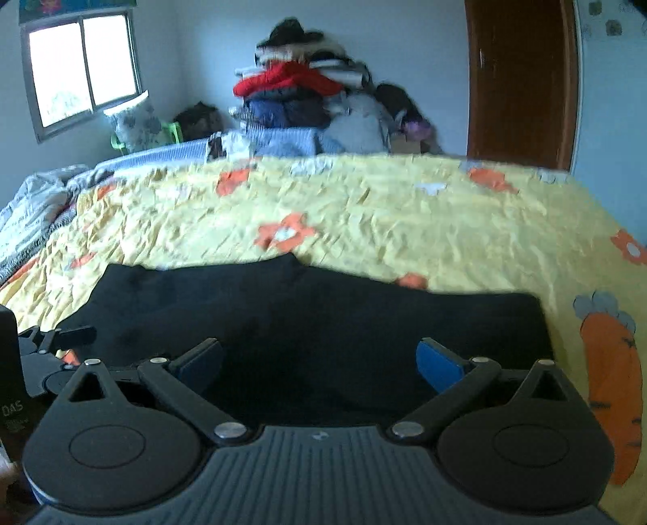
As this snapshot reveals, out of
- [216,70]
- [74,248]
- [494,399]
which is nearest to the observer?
[494,399]

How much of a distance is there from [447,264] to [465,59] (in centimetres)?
230.6

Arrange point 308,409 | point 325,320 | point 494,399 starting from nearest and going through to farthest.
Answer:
1. point 494,399
2. point 308,409
3. point 325,320

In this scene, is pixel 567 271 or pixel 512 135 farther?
pixel 512 135

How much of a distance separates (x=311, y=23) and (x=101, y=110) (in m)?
1.807

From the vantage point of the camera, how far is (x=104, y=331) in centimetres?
28.0

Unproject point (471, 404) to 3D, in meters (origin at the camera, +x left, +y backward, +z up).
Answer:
(-0.039, -0.065, -0.034)

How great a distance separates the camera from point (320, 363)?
8.96 inches

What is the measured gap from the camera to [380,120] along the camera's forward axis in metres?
1.785

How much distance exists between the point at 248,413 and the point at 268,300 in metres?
0.125

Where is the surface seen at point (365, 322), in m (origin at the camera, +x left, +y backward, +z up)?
(-0.038, -0.251, -0.043)

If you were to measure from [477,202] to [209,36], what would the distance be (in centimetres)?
288.6

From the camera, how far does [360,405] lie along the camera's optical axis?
0.193 metres

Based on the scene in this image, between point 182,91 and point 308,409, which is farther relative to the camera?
point 182,91

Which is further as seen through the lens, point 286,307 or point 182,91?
point 182,91

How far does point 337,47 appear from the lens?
1.860 m

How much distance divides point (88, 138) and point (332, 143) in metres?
1.992

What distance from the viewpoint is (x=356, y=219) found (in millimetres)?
440

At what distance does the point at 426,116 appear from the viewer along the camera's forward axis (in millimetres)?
2052

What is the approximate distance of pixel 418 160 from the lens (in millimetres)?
626

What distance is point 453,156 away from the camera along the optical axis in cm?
216.9

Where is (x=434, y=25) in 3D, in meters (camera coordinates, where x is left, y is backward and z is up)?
(-0.860, -1.586, 1.859)

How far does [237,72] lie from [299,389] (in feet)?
8.054
